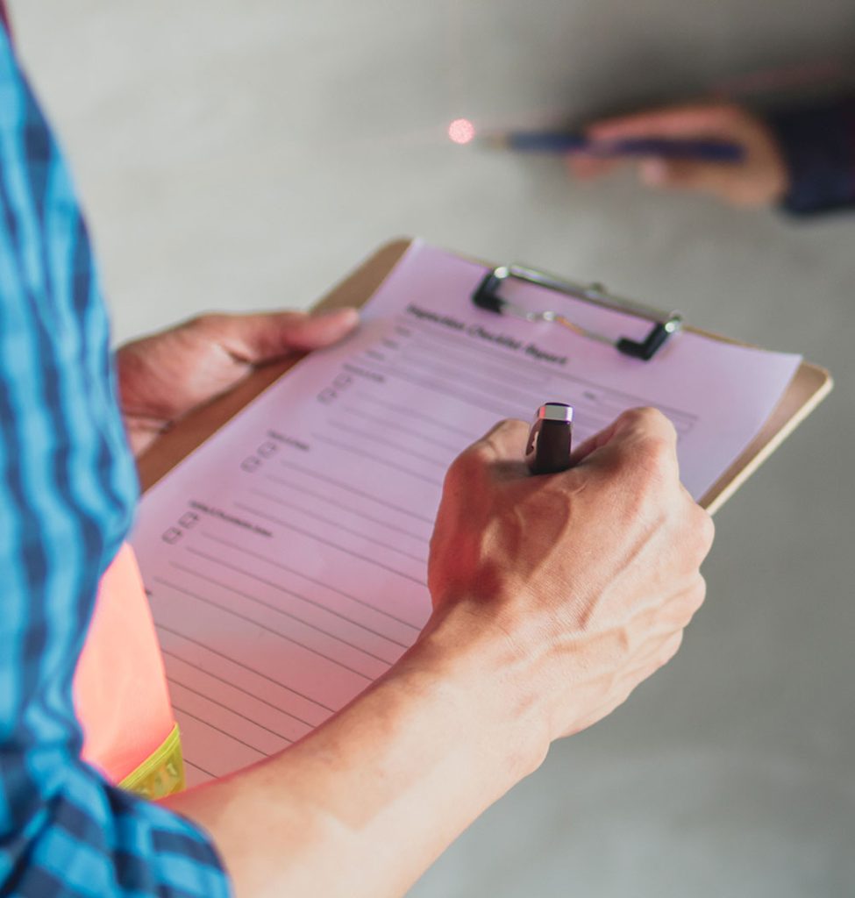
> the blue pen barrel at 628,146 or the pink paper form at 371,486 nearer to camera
the pink paper form
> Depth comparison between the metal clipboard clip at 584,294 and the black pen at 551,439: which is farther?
the metal clipboard clip
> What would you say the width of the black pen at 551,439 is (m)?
0.013 metres
